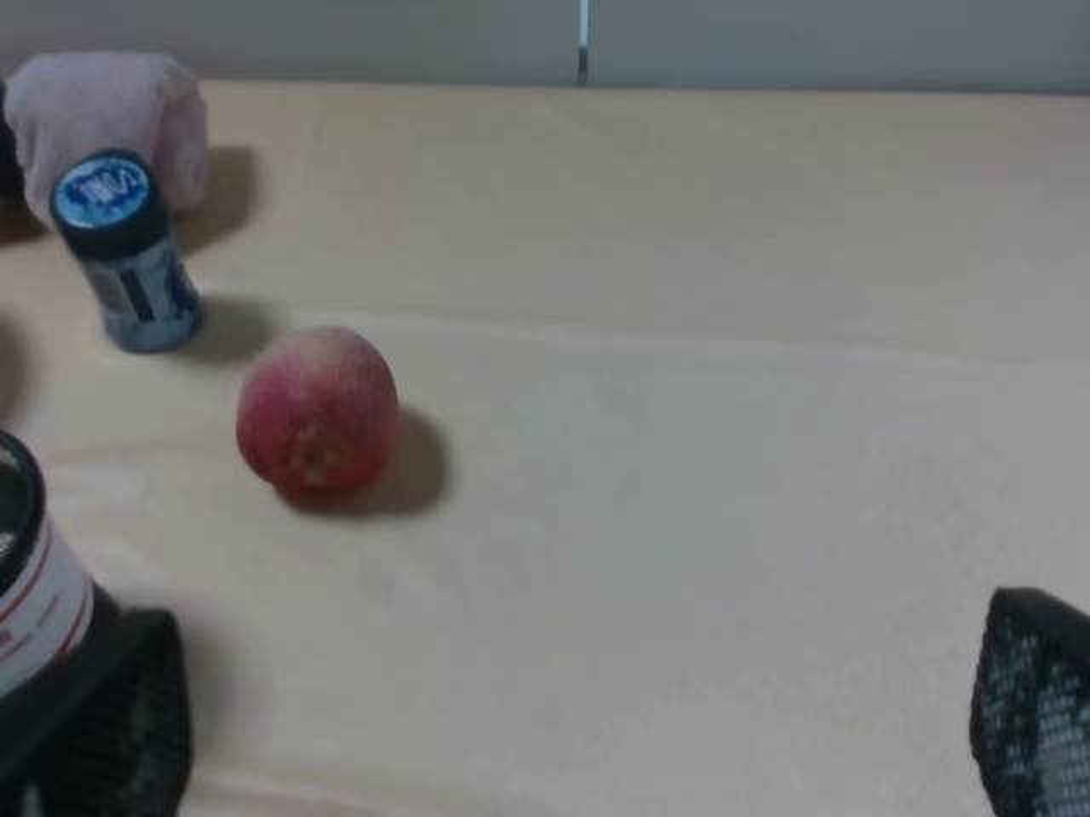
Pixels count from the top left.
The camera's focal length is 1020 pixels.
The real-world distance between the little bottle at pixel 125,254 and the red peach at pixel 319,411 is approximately 5 inches.
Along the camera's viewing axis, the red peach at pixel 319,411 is 16 inches out.
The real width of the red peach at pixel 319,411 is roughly 3 inches.
